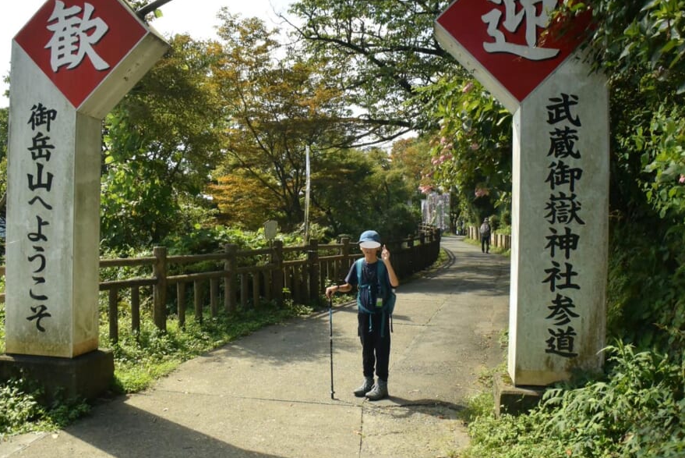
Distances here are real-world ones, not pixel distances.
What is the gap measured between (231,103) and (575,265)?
14391 millimetres

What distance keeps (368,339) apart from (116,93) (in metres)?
3.36

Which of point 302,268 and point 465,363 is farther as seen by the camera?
point 302,268

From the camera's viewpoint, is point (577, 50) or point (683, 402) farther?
point (577, 50)

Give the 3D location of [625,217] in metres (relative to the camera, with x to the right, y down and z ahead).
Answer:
(2.56, -0.11, 5.10)

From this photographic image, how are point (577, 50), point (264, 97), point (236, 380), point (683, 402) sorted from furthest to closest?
point (264, 97)
point (236, 380)
point (577, 50)
point (683, 402)

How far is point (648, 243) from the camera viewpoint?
14.5 feet

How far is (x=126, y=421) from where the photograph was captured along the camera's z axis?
472 centimetres

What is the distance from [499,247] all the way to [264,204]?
52.6 ft

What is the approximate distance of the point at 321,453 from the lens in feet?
13.7

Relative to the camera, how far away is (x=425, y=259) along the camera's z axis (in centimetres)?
1999

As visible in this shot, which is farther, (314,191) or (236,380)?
(314,191)

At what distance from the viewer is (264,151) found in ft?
61.5

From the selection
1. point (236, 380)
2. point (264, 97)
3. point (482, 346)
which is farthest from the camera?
point (264, 97)

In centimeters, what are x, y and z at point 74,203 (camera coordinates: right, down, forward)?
(-241, -23, 496)

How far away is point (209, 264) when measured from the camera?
9840 mm

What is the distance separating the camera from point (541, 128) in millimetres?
4495

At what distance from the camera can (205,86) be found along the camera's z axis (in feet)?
45.0

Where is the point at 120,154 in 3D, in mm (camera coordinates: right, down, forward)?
(-4554, -1534, 11288)

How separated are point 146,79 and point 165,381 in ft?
23.3

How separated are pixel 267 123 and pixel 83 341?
42.9 feet

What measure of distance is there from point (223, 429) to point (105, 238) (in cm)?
769

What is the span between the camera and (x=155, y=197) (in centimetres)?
1142
